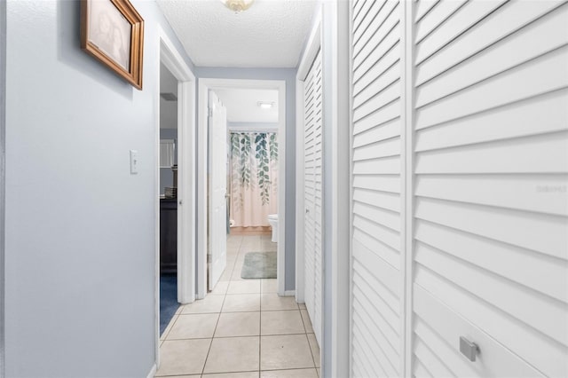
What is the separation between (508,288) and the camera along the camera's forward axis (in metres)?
0.45

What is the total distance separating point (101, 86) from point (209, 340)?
1.76m

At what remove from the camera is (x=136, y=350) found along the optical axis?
4.93ft

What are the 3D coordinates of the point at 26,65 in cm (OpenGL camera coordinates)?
(-70, 33, -79)

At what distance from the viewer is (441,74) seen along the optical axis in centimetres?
61

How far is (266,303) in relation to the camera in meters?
2.68

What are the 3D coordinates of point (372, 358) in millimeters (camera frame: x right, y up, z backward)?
(304, -583, -1011)

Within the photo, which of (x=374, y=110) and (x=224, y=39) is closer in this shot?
(x=374, y=110)

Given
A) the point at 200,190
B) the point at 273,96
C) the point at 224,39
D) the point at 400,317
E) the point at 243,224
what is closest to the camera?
the point at 400,317

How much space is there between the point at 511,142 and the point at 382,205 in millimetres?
494

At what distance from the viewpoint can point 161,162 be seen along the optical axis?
6113 millimetres

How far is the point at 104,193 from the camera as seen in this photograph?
1.18 meters

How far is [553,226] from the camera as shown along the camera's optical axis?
1.26 ft

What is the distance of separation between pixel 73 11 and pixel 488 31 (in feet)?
3.99

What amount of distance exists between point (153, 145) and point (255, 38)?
3.78 ft

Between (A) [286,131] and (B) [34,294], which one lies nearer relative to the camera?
(B) [34,294]

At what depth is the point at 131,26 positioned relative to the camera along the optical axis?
134cm

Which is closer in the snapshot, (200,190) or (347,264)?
(347,264)

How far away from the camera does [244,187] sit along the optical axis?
5.96m

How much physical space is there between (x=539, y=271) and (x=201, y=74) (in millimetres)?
2870

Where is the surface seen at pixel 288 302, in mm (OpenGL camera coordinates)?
(45, -1049, -2719)

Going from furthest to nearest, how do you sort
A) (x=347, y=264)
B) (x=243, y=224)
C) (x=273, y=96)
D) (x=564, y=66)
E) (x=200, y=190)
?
(x=243, y=224) → (x=273, y=96) → (x=200, y=190) → (x=347, y=264) → (x=564, y=66)

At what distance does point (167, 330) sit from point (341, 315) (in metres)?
1.57
